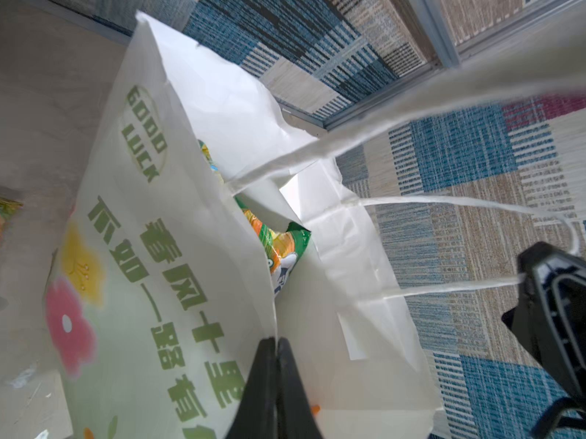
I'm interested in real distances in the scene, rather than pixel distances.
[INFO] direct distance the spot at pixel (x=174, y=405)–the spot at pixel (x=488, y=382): 794 millimeters.
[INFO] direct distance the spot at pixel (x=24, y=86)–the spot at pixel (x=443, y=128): 850 millimeters.
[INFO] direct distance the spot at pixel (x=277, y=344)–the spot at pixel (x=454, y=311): 744 millimeters.
